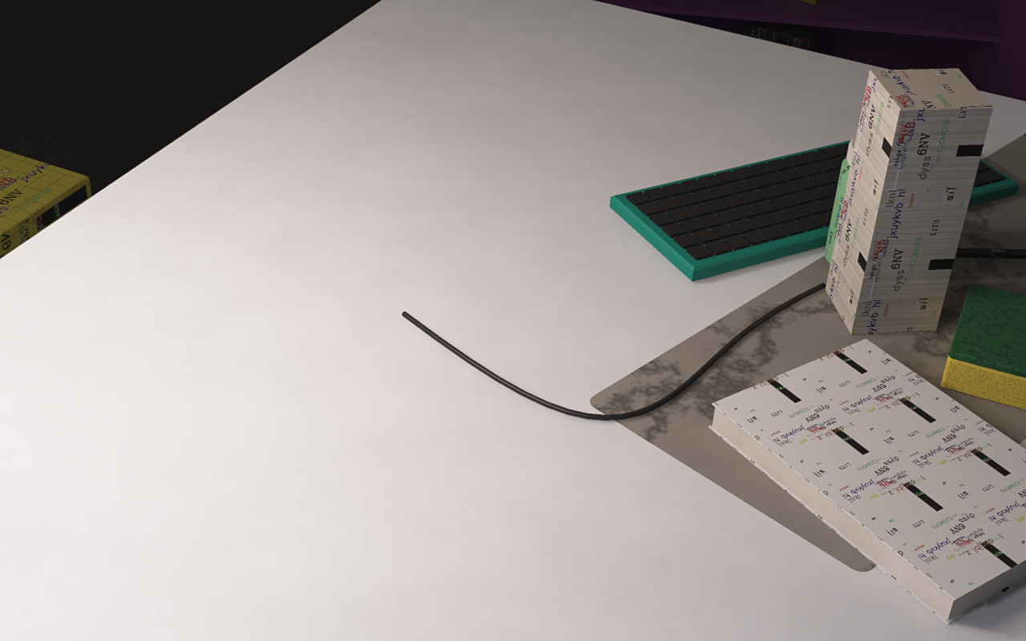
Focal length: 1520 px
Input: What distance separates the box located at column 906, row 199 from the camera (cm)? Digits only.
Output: 112.4
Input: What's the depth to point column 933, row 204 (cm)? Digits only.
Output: 113.0
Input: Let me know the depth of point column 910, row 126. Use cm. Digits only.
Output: 108.8
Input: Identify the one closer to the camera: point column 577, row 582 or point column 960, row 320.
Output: point column 577, row 582
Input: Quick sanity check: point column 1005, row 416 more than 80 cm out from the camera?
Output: Yes
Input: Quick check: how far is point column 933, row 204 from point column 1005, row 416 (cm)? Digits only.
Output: 16.5
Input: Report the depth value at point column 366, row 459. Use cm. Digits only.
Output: 104.0
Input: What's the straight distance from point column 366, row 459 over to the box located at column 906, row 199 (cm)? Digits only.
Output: 44.1
